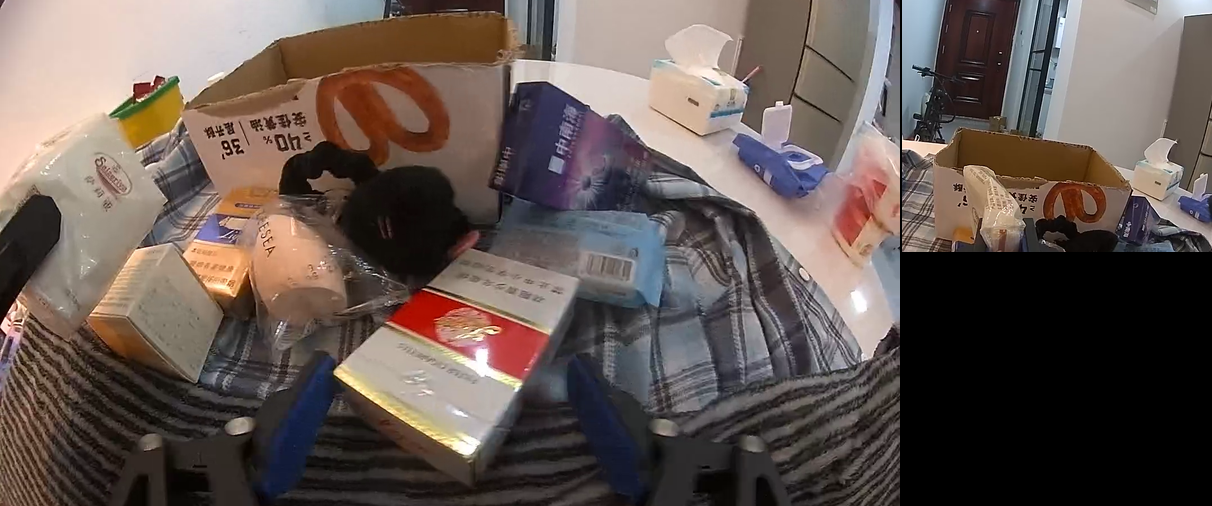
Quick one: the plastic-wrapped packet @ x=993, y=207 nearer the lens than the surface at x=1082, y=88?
Yes
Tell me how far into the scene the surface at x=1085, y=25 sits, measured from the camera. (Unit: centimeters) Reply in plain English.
Somewhere near 166 cm.
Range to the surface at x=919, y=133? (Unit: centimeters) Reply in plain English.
I'd estimate 184 cm.
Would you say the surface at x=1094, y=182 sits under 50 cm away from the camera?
Yes
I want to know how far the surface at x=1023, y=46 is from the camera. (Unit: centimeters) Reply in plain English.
Approximately 356 cm.
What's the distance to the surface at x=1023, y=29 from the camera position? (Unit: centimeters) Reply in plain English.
Its depth is about 363 cm.
